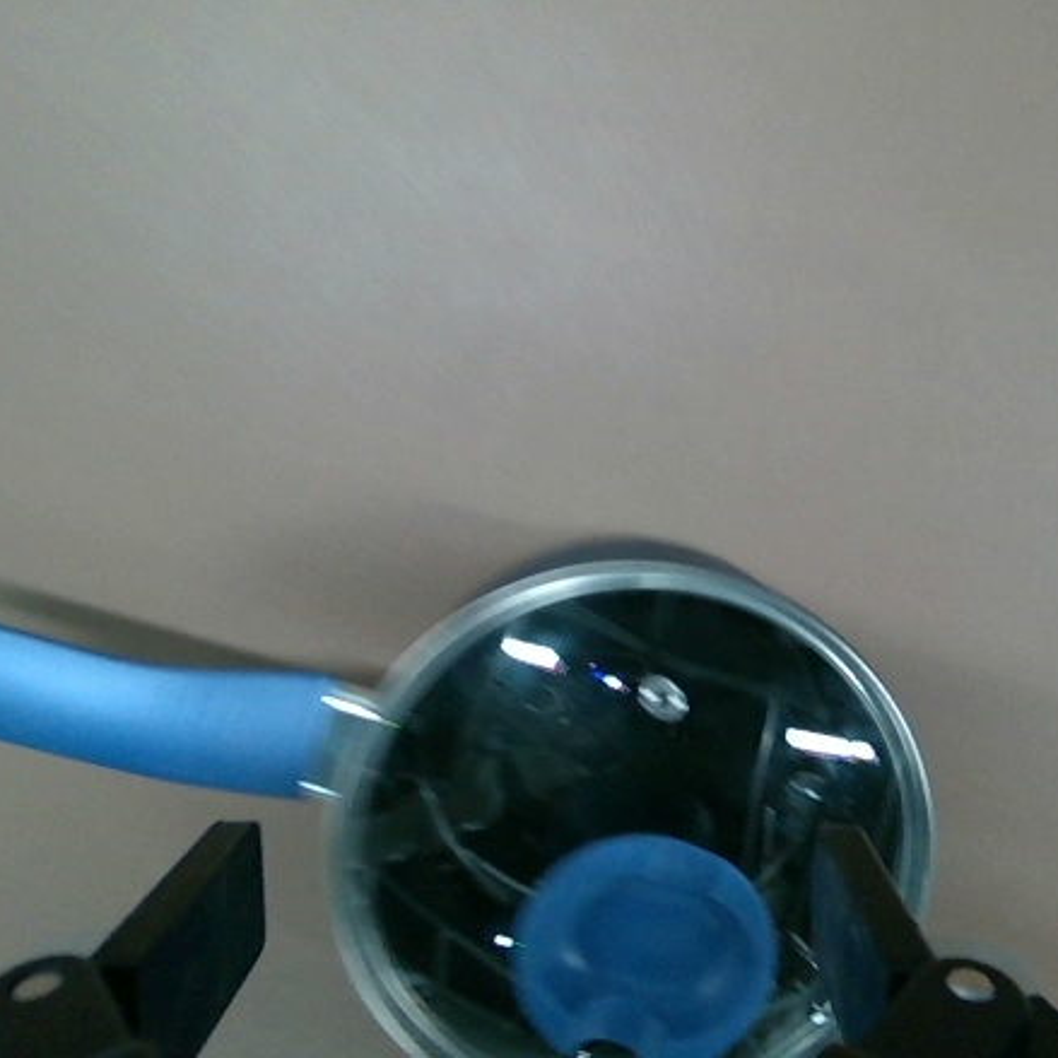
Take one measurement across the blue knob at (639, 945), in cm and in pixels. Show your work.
Physical span: about 6.2 cm
Opposite edges: (514, 945), (777, 945)
Span in the image = 777 - 514 = 263 px
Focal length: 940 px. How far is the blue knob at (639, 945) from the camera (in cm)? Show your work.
Depth = focal length * physical span / span in the image = 940 * 6.2 / 263 = 22.2 cm
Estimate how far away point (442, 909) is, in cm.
27.8
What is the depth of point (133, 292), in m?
0.322
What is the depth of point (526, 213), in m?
0.324
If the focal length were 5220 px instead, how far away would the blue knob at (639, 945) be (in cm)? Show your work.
Depth = focal length * physical span / span in the image = 5220 * 6.2 / 263 = 123.1 cm
